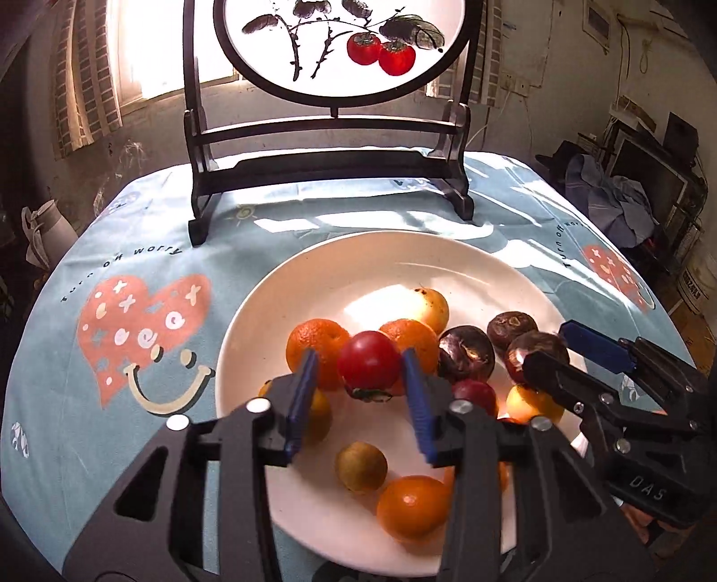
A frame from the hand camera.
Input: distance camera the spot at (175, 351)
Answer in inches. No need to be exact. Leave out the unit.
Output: 7
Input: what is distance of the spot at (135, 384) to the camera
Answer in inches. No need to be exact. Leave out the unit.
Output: 6
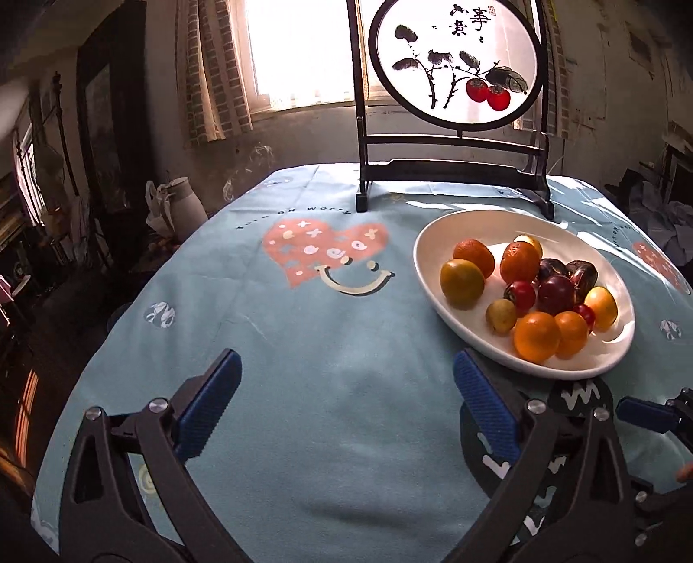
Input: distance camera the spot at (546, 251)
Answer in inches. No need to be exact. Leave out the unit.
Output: 11
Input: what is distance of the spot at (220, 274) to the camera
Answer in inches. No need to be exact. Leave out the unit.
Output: 11
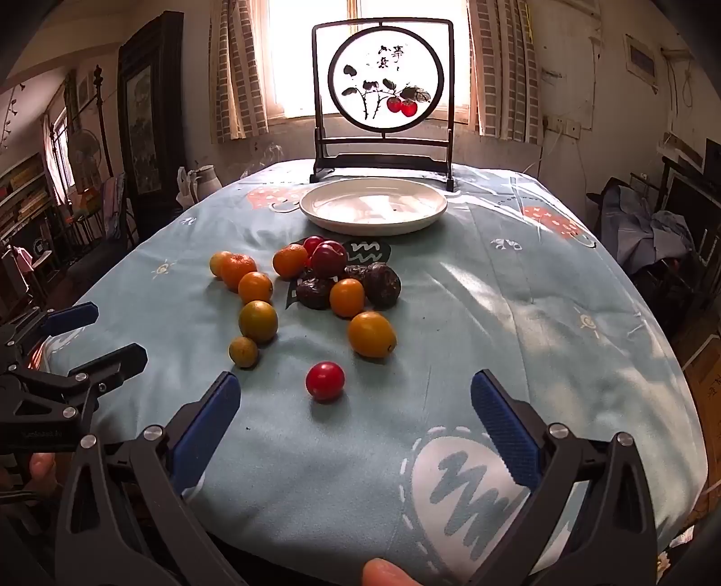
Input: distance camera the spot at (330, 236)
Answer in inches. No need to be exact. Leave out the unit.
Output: 16
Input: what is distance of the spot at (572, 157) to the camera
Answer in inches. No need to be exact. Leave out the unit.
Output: 36
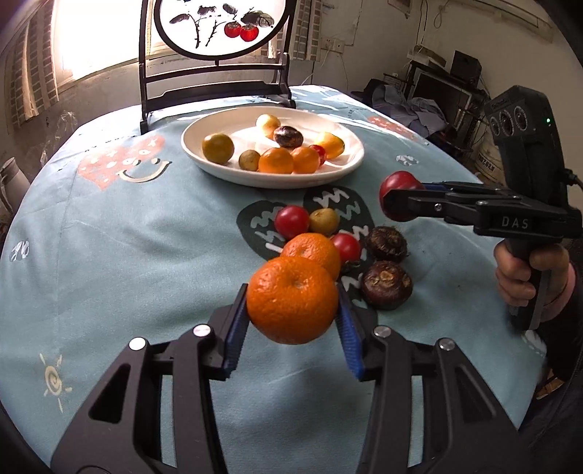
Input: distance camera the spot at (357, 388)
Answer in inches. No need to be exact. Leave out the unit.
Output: 5
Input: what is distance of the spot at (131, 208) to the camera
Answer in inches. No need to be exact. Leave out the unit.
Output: 8
